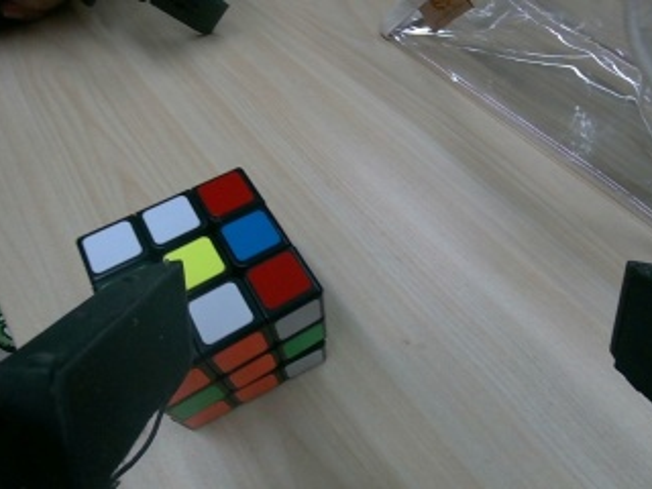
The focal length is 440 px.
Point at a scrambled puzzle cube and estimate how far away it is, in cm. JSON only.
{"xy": [253, 288], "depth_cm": 12.7}
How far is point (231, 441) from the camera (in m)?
0.158
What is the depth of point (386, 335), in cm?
18.1
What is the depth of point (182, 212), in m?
0.141
